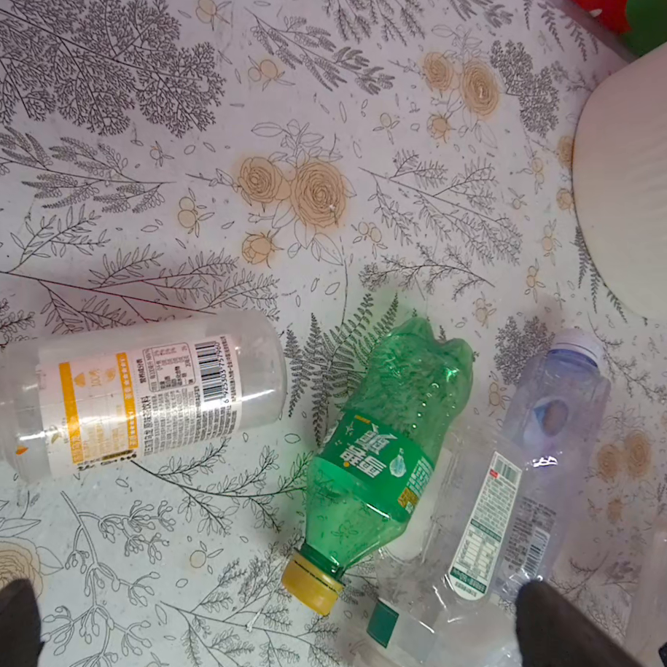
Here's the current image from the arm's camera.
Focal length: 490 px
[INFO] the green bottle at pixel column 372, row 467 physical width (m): 0.056
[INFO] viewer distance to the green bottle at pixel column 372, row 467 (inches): 10.0
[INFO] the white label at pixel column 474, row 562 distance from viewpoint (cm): 27.6
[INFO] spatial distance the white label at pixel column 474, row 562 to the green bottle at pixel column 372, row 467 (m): 0.086
